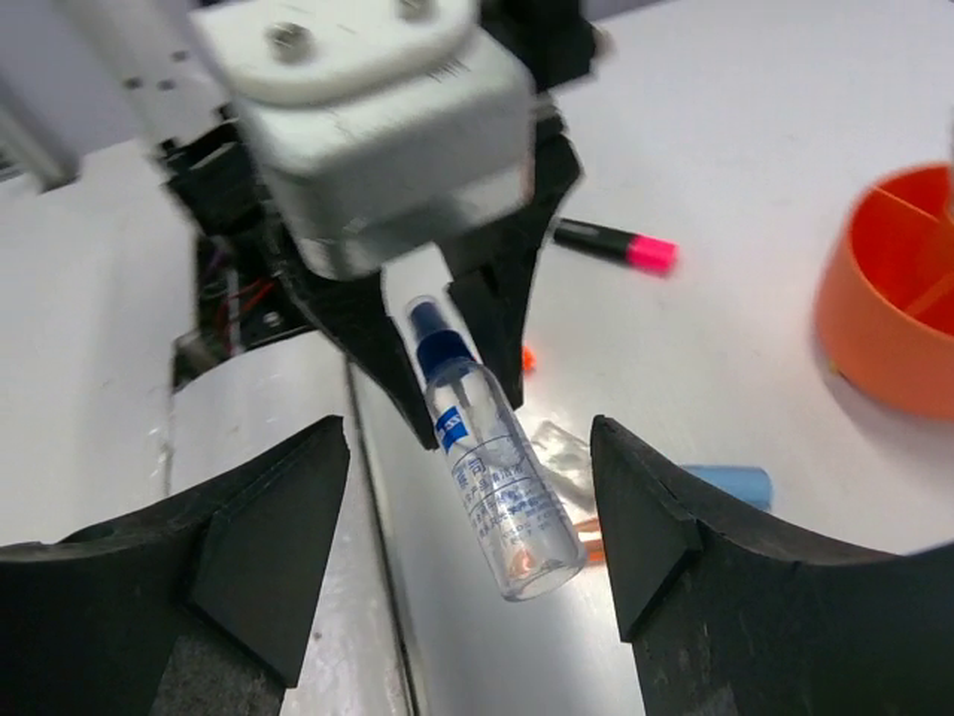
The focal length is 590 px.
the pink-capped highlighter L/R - Right
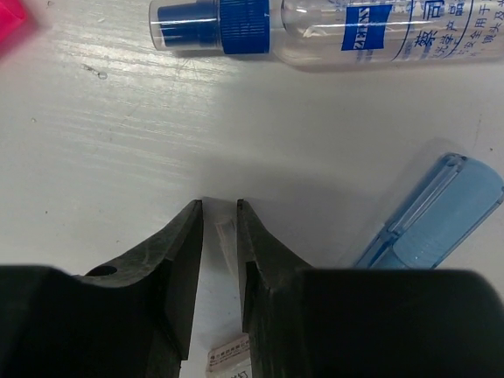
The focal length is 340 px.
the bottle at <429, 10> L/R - Right
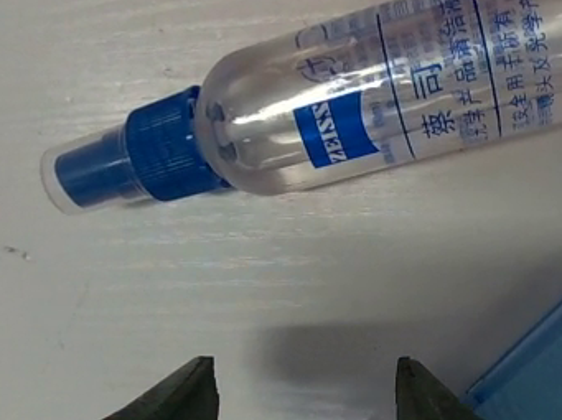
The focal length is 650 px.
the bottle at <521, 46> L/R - Right
